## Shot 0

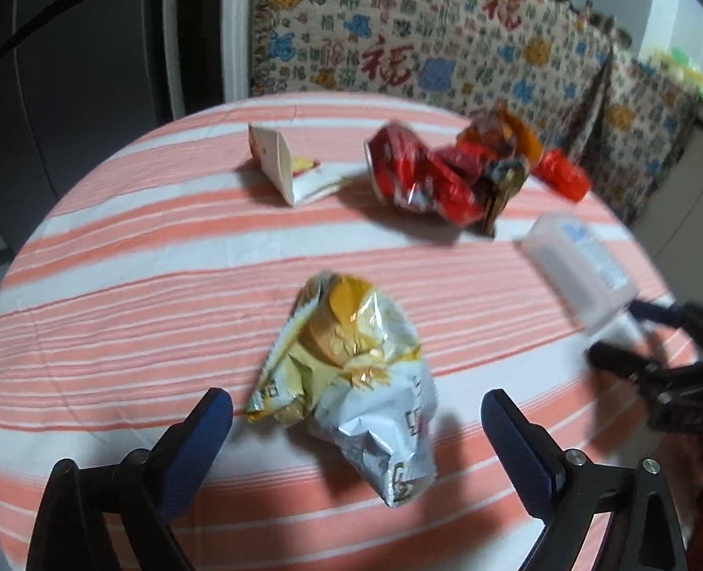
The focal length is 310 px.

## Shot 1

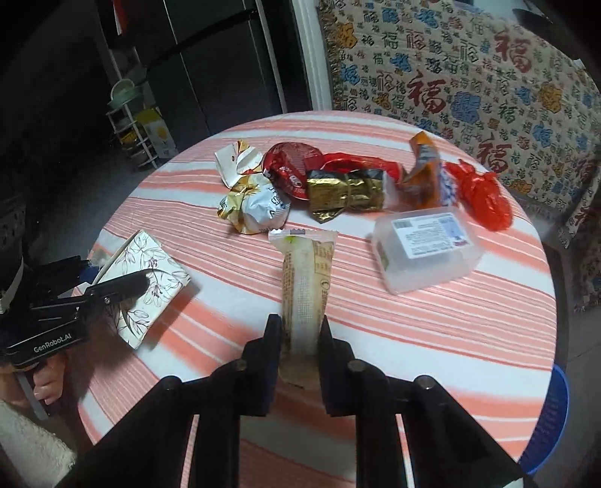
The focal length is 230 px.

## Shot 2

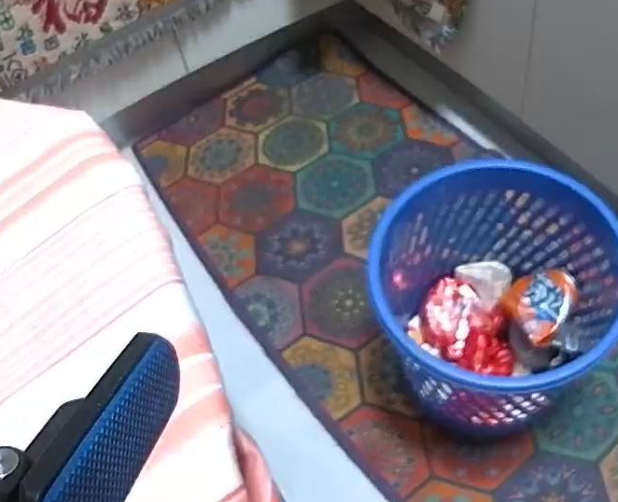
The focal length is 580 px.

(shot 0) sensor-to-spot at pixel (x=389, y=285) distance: 16.5 cm
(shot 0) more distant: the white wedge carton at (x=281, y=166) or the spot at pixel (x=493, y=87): the spot at pixel (x=493, y=87)
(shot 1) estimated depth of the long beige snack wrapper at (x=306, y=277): 11.6 cm
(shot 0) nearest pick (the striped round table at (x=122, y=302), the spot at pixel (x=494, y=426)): the spot at pixel (x=494, y=426)
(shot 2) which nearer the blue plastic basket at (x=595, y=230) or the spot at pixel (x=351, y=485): the blue plastic basket at (x=595, y=230)
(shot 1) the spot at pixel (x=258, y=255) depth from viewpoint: 21.4 cm
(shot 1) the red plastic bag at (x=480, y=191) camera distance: 18.5 cm
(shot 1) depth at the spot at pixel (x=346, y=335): 15.8 cm
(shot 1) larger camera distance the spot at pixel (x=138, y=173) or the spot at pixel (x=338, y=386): the spot at pixel (x=138, y=173)
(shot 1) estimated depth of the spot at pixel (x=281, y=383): 14.3 cm
